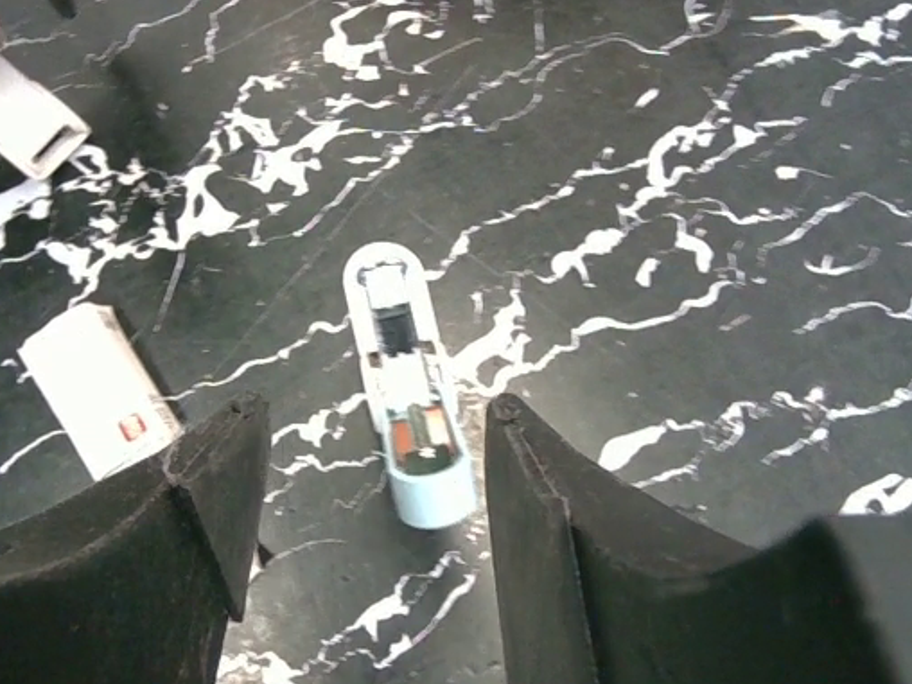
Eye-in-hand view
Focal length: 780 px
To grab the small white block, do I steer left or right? left
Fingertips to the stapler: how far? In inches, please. 4.1
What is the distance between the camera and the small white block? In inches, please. 10.0
